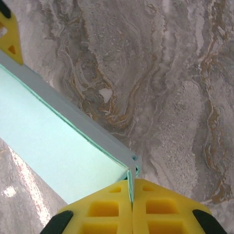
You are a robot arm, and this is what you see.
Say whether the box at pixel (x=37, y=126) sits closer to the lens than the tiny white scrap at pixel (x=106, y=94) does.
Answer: Yes
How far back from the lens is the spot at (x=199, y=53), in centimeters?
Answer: Roughly 27.7 cm
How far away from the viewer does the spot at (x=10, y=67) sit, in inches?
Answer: Roughly 4.5 in
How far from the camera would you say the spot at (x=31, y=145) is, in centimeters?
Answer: Roughly 11.4 cm
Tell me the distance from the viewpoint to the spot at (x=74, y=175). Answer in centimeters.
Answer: Roughly 10.5 cm
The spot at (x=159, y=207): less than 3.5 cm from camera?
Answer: No
